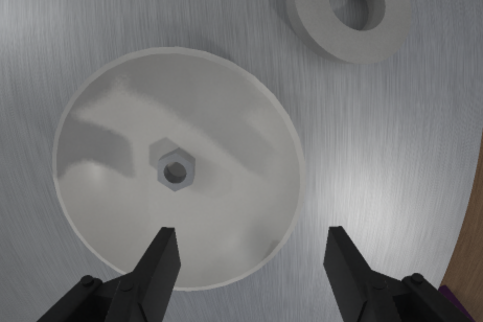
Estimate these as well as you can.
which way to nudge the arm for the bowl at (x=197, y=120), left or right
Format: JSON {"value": "left"}
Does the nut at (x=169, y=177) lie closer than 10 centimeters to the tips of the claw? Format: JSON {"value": true}
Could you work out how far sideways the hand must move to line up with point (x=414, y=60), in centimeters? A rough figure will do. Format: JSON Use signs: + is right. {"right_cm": 10}
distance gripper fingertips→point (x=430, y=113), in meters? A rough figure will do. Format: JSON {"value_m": 0.15}
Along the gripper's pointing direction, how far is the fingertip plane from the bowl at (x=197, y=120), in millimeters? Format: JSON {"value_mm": 44}
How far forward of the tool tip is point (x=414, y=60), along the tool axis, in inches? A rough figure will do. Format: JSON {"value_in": 2}
